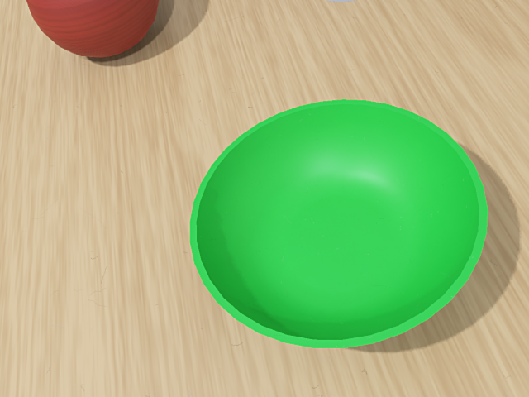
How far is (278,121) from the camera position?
0.25m

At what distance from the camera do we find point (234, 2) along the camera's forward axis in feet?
1.22

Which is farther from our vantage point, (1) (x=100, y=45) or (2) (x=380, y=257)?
(1) (x=100, y=45)

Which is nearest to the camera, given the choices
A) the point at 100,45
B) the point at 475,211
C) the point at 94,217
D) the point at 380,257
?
the point at 475,211

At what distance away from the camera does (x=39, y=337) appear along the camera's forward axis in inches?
9.86

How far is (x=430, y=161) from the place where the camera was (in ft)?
0.78

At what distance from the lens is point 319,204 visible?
25.6 cm

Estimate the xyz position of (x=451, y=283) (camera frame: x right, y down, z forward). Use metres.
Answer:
(0.067, 0.030, 0.193)

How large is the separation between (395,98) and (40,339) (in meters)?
0.21

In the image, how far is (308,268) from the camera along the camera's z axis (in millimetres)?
238

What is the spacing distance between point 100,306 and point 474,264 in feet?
0.54

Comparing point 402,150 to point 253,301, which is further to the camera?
point 402,150

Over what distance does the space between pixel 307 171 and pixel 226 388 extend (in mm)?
106

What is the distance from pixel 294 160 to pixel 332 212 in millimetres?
32

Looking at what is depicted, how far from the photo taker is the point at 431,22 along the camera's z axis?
12.56 inches

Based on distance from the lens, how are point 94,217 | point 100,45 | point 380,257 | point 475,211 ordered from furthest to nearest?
point 100,45
point 94,217
point 380,257
point 475,211

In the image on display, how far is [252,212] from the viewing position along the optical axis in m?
0.25

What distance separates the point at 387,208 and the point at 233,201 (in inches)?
2.77

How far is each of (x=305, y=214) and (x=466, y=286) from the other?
0.08 metres

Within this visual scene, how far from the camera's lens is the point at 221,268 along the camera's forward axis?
0.23 meters

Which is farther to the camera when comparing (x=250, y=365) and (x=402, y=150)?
(x=402, y=150)

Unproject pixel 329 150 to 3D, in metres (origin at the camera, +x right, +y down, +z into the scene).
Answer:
(0.031, -0.023, 0.261)

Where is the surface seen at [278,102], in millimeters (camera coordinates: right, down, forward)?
(8, -55, 307)
